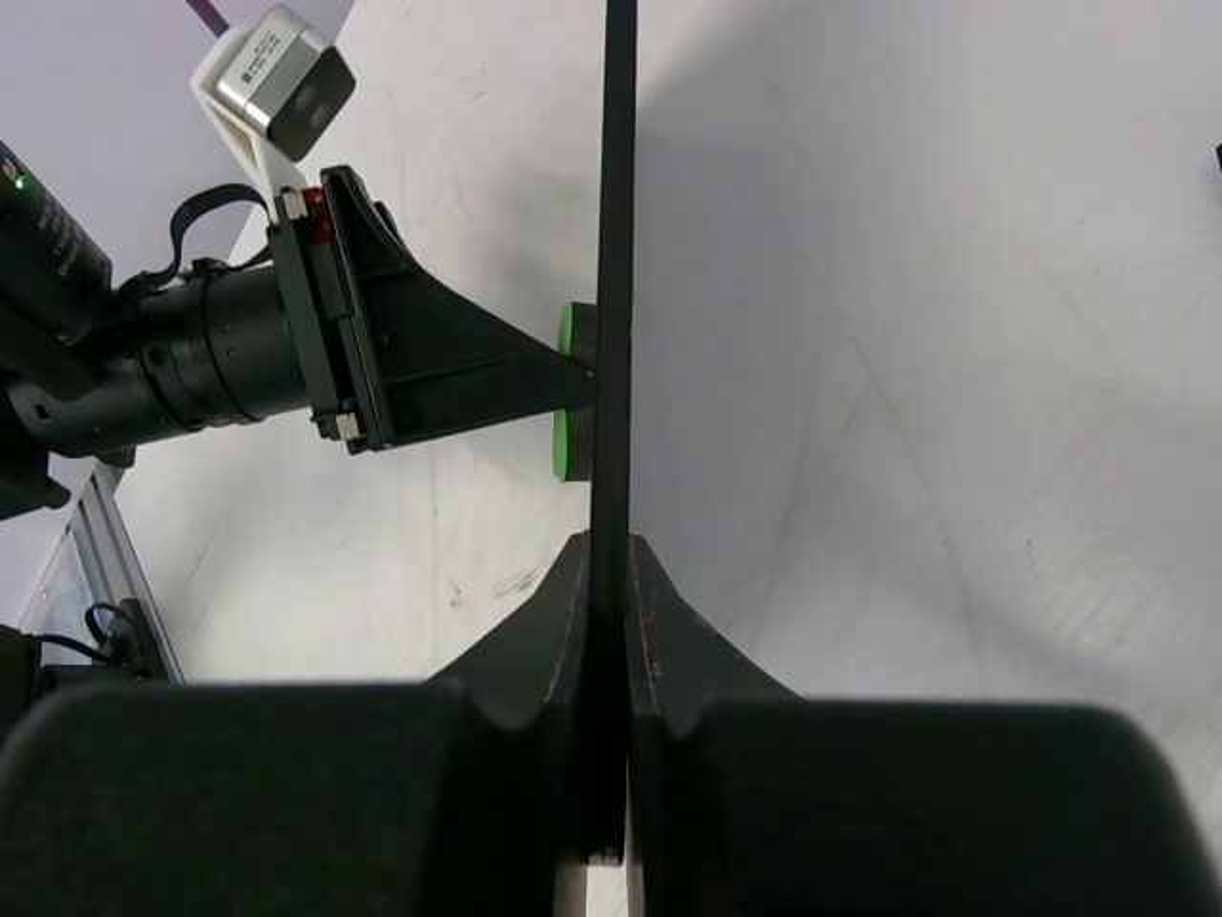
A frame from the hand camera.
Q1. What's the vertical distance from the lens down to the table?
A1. The camera is 24.9cm above the table.

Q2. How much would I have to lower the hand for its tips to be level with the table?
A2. To bring its tips level with the table, the hand must descend 13.3cm.

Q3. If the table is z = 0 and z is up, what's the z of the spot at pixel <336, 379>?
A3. The spot at pixel <336, 379> is 11.7cm above the table.

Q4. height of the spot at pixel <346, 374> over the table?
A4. Measured up from the table, the spot at pixel <346, 374> is at 11.4cm.

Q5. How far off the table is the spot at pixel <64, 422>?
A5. Measured up from the table, the spot at pixel <64, 422> is at 17.0cm.

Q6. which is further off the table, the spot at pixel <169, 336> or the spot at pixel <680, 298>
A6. Of the spot at pixel <169, 336> and the spot at pixel <680, 298>, the spot at pixel <169, 336> is higher.

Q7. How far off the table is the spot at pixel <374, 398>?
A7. Measured up from the table, the spot at pixel <374, 398> is at 10.8cm.

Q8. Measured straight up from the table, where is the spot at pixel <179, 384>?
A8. The spot at pixel <179, 384> is 14.8cm above the table.

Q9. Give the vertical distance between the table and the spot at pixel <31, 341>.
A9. The spot at pixel <31, 341> is 19.2cm above the table.

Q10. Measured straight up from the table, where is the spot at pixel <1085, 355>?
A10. The spot at pixel <1085, 355> is 0.0cm above the table.

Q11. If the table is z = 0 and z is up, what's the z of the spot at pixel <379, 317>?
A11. The spot at pixel <379, 317> is 11.1cm above the table.

